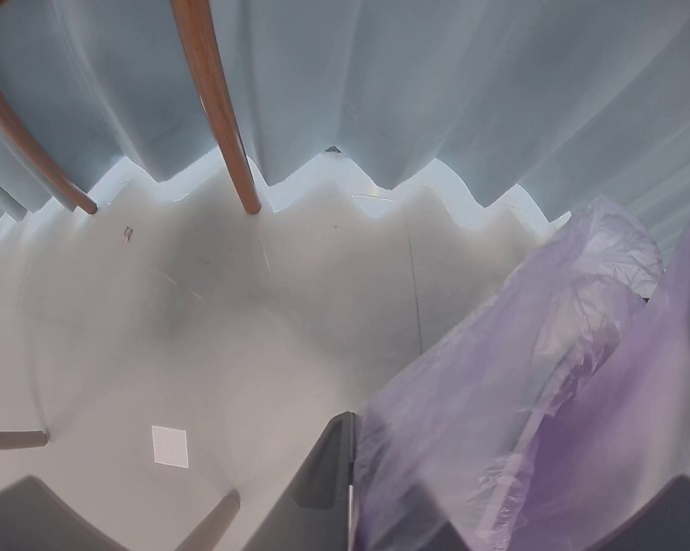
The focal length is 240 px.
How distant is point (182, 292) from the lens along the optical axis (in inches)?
11.89

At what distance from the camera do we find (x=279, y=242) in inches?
13.83

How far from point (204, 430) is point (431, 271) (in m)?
0.41

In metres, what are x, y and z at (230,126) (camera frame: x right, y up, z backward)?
(-0.119, 0.158, -0.212)

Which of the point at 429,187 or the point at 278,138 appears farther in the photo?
the point at 429,187

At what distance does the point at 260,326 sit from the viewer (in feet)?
0.99

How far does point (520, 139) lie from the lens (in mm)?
283

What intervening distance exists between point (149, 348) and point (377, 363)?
0.33 meters

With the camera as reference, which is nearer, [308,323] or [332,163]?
[308,323]

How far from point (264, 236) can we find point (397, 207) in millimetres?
233

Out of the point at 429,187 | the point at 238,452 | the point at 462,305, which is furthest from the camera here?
the point at 429,187

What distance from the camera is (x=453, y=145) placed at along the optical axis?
1.228 feet

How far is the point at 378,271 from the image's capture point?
35.8cm

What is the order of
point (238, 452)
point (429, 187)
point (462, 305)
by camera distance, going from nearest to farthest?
point (238, 452)
point (462, 305)
point (429, 187)

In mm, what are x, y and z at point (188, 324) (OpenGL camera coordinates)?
(-218, -64, -287)

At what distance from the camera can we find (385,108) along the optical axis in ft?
0.87

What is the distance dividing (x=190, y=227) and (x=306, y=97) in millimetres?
260

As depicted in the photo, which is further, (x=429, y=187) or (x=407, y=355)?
(x=429, y=187)

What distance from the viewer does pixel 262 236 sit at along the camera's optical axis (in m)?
0.35

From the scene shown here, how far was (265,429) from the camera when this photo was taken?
0.26 metres

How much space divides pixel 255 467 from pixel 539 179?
0.74 m

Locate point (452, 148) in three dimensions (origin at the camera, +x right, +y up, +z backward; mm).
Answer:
(192, 233, -381)

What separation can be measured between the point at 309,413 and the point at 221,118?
35.2cm
